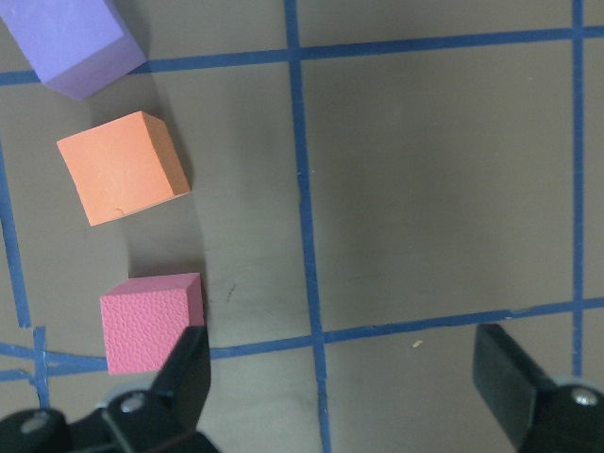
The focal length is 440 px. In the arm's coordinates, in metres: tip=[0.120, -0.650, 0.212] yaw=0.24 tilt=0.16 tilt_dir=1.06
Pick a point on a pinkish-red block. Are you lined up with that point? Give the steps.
Pinkish-red block: at (147, 310)
Spot straight below the gripper: (302, 248)
Offset right in the picture ≈ -0.113 m
Offset up in the picture ≈ -0.033 m
Picture right, in the arm's axes = (cos(yaw), sin(yaw)) = (cos(0.24), sin(0.24)) = (0.971, 0.238)
Picture up, in the arm's axes = (-sin(yaw), cos(yaw)) = (-0.238, 0.971)
Move = offset right · picture right + offset up · picture up = -0.113 · (0.971, 0.238) + (-0.033) · (-0.238, 0.971) = (-0.102, -0.059) m
New position = tip + move = (0.120, -0.650) + (-0.102, -0.059) = (0.018, -0.709) m
Distance to move = √((-0.102)² + (-0.059)²) = 0.118 m
Lined up (within 0.02 m)? 0.118 ≥ 0.02, so no
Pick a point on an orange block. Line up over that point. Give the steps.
Orange block: at (123, 162)
Spot straight below the gripper: (302, 248)
Offset right in the picture ≈ -0.122 m
Offset up in the picture ≈ 0.070 m
Picture right, in the arm's axes = (cos(yaw), sin(yaw)) = (cos(0.24), sin(0.24)) = (0.971, 0.238)
Picture up, in the arm's axes = (-sin(yaw), cos(yaw)) = (-0.238, 0.971)
Move = offset right · picture right + offset up · picture up = -0.122 · (0.971, 0.238) + 0.070 · (-0.238, 0.971) = (-0.135, 0.039) m
New position = tip + move = (0.120, -0.650) + (-0.135, 0.039) = (-0.015, -0.611) m
Distance to move = √((-0.135)² + 0.039²) = 0.141 m
Lined up before moving (within 0.02 m)? 0.141 ≥ 0.02, so no
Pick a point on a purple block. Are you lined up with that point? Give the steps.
Purple block: at (78, 46)
Spot straight below the gripper: (302, 248)
Offset right in the picture ≈ -0.146 m
Offset up in the picture ≈ 0.145 m
Picture right, in the arm's axes = (cos(yaw), sin(yaw)) = (cos(0.24), sin(0.24)) = (0.971, 0.238)
Picture up, in the arm's axes = (-sin(yaw), cos(yaw)) = (-0.238, 0.971)
Move = offset right · picture right + offset up · picture up = -0.146 · (0.971, 0.238) + 0.145 · (-0.238, 0.971) = (-0.176, 0.106) m
New position = tip + move = (0.120, -0.650) + (-0.176, 0.106) = (-0.056, -0.544) m
Distance to move = √((-0.176)² + 0.106²) = 0.205 m
Lined up (within 0.02 m)? 0.205 ≥ 0.02, so no
